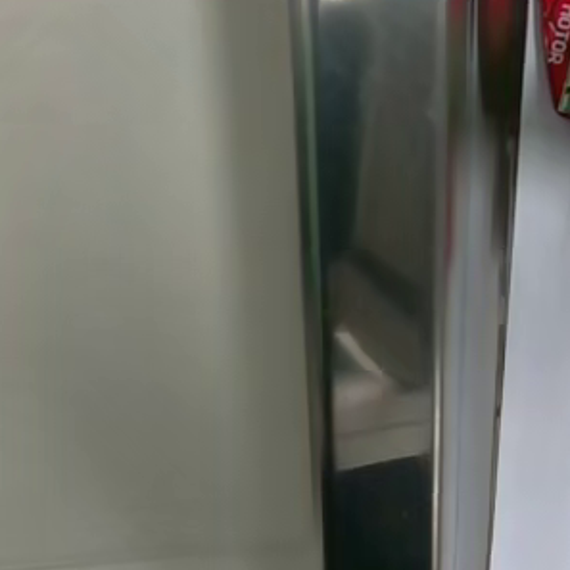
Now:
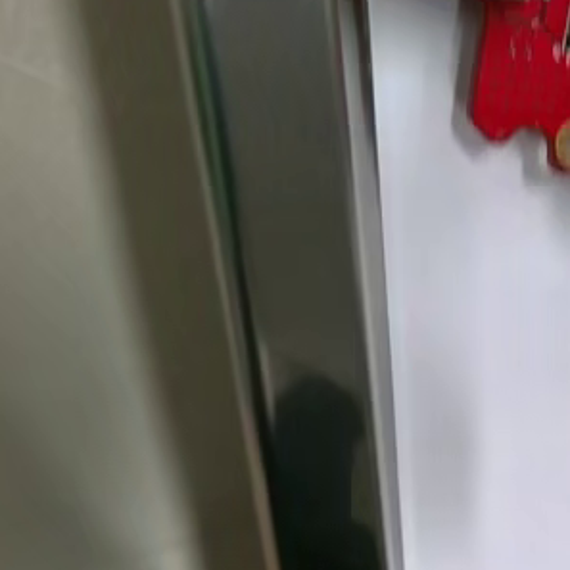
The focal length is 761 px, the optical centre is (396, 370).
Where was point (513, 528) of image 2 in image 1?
out of view
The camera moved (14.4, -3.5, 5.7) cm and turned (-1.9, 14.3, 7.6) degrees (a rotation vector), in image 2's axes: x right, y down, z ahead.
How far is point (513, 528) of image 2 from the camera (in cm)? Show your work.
Same point in image 1: out of view, so can't triangulate
Estimated depth ~ 12.6 cm
